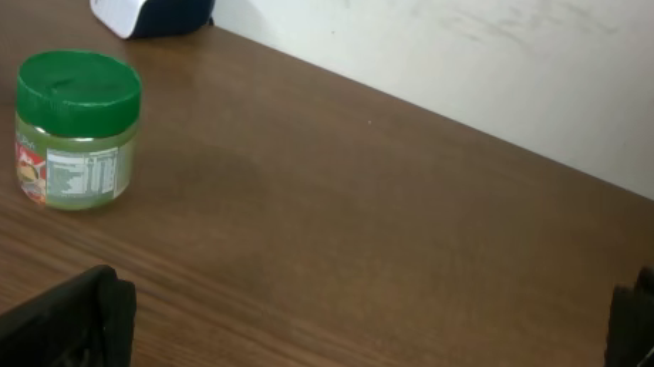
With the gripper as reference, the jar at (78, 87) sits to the left.
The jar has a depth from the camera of 26.6 cm.
